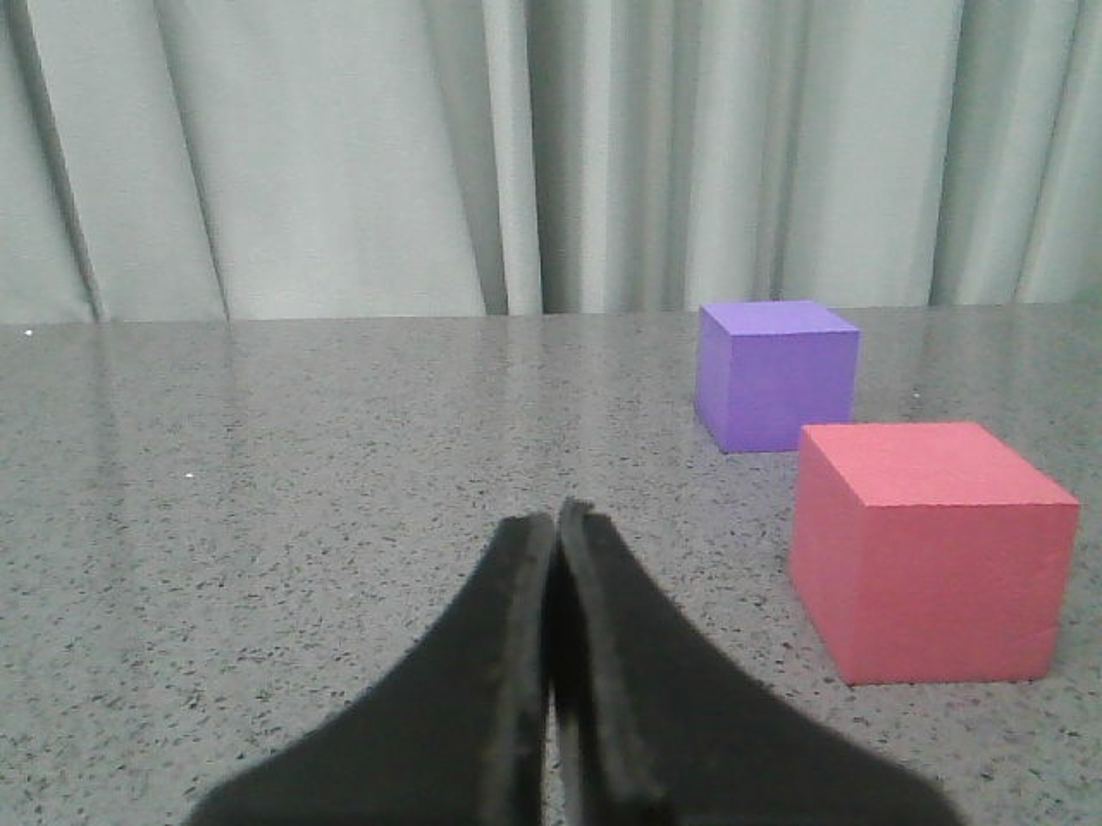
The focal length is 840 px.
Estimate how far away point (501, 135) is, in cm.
60.8
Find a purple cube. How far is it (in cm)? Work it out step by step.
Position in the image: (775, 360)
Edges: (698, 376), (854, 376)
Size in the image = 854 - 698 = 156 px
Real size ≈ 7.8 cm
Depth = focal length × real size / size in the image = 840 × 7.8 / 156 = 42.0 cm
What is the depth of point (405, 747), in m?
0.064
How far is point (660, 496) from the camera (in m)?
0.364
